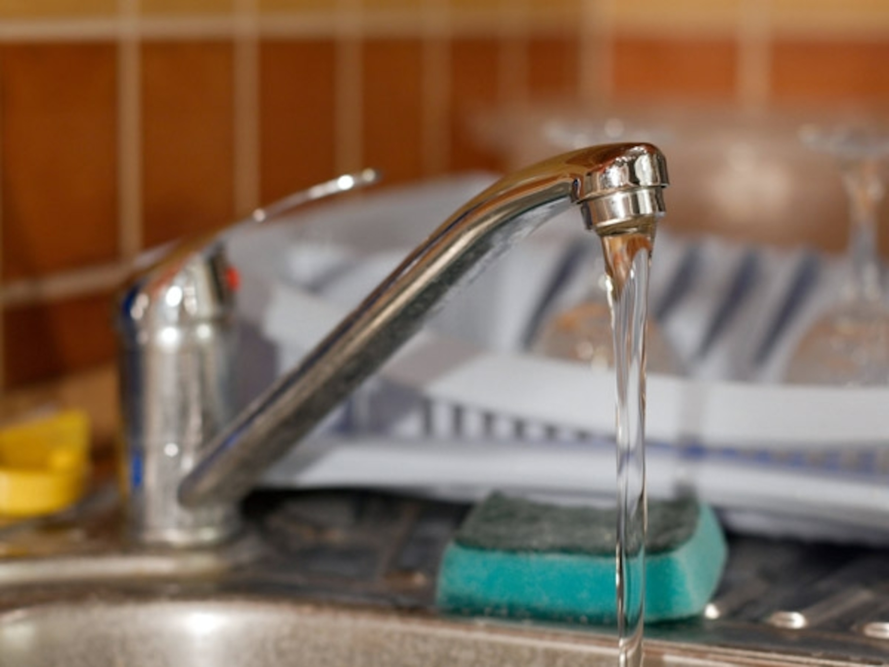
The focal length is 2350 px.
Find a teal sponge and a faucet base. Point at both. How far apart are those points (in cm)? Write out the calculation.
Teal sponge: at (576, 561), depth ~ 84.3 cm
Faucet base: at (189, 528), depth ~ 90.6 cm
Gap in the image plane ~ 14.5 cm
Depth gap = 90.6 - 84.3 = 6.3 cm
Total distance = sqrt(gap in the image plane**2 + depth gap**2) = sqrt(14.5**2 + 6.3**2) = 15.8 cm
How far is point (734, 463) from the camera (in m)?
0.91
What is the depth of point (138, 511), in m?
0.91
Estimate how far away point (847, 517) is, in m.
0.89
